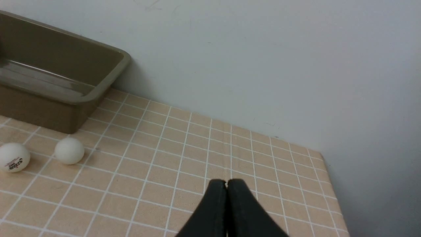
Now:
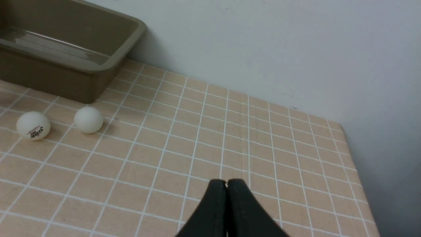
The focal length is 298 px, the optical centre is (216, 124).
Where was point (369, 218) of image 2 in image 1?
out of view
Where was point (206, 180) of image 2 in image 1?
[189, 210]
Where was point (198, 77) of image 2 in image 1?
[182, 107]
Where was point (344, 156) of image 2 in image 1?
[324, 184]
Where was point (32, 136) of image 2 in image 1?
[10, 168]
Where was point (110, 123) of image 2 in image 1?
[91, 153]
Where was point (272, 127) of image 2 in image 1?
[254, 155]
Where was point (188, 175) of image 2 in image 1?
[169, 206]
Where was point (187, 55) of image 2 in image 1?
[171, 85]
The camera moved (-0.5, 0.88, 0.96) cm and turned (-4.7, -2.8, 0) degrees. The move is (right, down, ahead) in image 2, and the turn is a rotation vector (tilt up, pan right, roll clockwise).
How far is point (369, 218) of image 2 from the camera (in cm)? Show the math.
Match in image 1: out of view, so can't triangulate
Depth: about 49.0 cm
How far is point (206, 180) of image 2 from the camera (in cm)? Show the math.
Match in image 1: (189, 210)
Lens distortion: small
Without the rotation = (189, 210) rotated by (4.7, 2.8, 0) degrees = (204, 184)
Disparity in y = 184 - 180 = 4 px, too small to triangulate
Depth: about 45.1 cm
